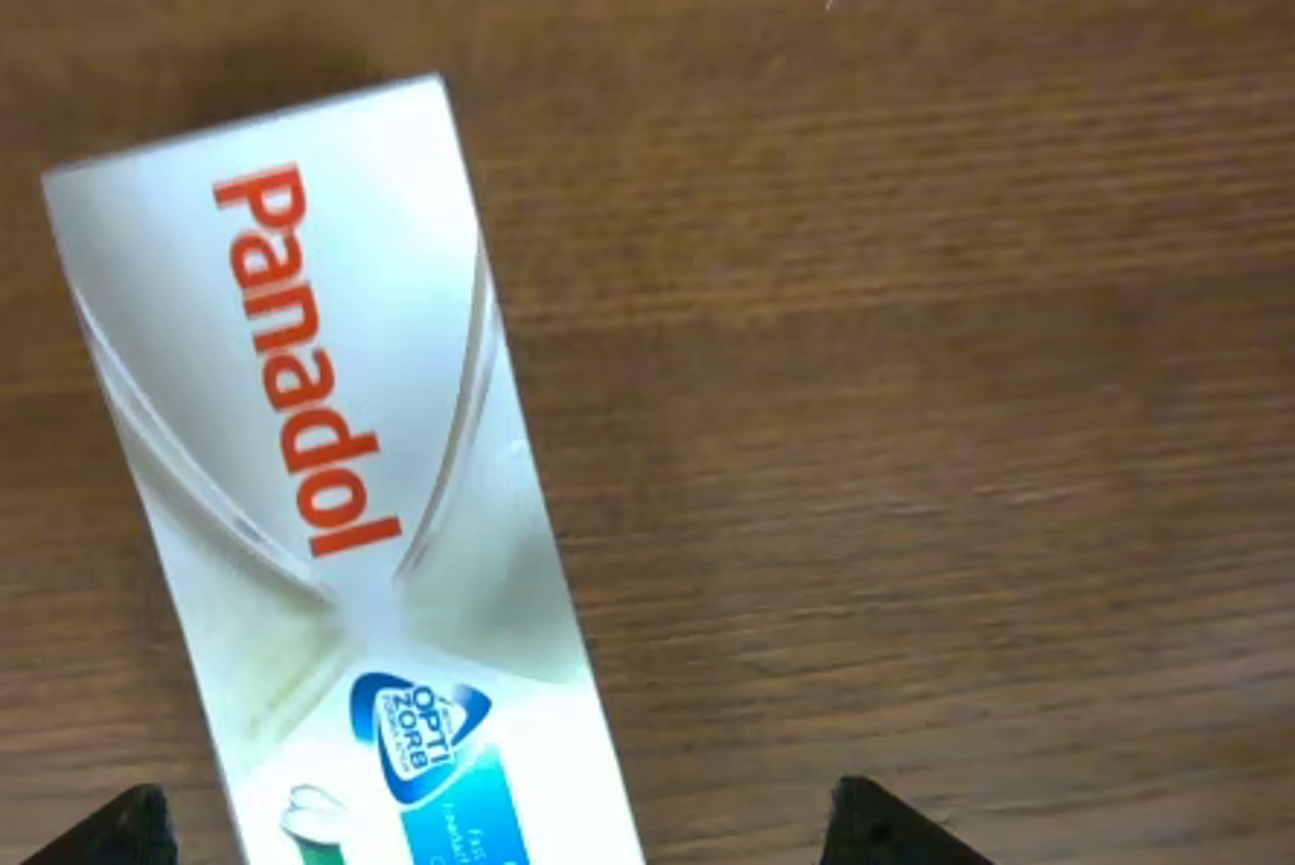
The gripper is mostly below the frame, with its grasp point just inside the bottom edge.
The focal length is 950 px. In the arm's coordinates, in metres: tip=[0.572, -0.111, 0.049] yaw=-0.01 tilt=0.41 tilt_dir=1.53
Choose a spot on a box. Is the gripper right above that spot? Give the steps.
Box: pixel (269, 240)
Going straight down, the gripper lands at: (500, 752)
Offset right in the image ≈ -0.029 m
Offset up in the image ≈ 0.064 m
Image right, in the arm's axes = (cos(yaw), sin(yaw)) = (cos(-0.01), sin(-0.01)) = (1.000, -0.010)
Image up, in the arm's axes = (-sin(yaw), cos(yaw)) = (0.010, 1.000)
Move = offset right × image right + offset up × image up = -0.029 × (1.000, -0.010) + 0.064 × (0.010, 1.000) = (-0.028, 0.064) m
Goal = tip + move = (0.572, -0.111) + (-0.028, 0.064) = (0.544, -0.047) m
Distance to move = √((-0.028)² + 0.064²) = 0.070 m
Lined up (within 0.02 m)? 0.070 ≥ 0.02, so no
